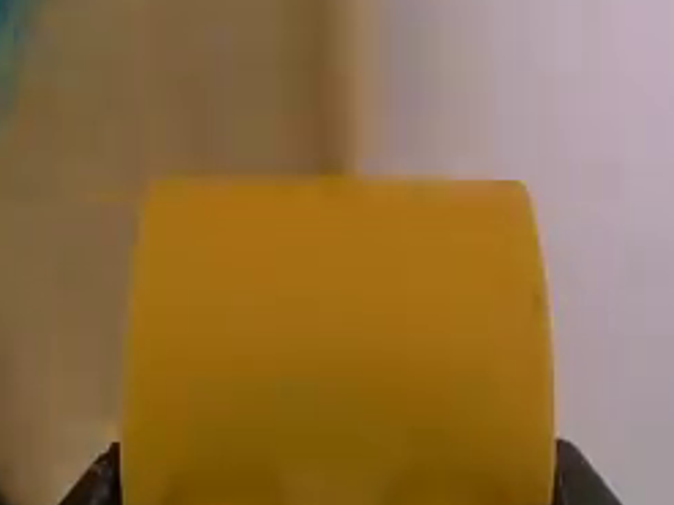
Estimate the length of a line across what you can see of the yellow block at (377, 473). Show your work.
True span ≈ 3.3 cm
Edge pixels: (121, 473), (555, 473)
Span in the image = 555 − 121 = 434 px
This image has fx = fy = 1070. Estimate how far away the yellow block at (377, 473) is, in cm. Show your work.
Depth = focal length × true span ÷ span in the image = 1070 × 3.3 ÷ 434 = 8.1 cm
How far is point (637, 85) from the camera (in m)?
0.14
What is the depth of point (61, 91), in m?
0.14
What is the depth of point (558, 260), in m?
0.15
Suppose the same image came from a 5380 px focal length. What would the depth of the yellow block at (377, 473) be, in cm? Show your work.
Depth = focal length × true span ÷ span in the image = 5380 × 3.3 ÷ 434 = 40.9 cm
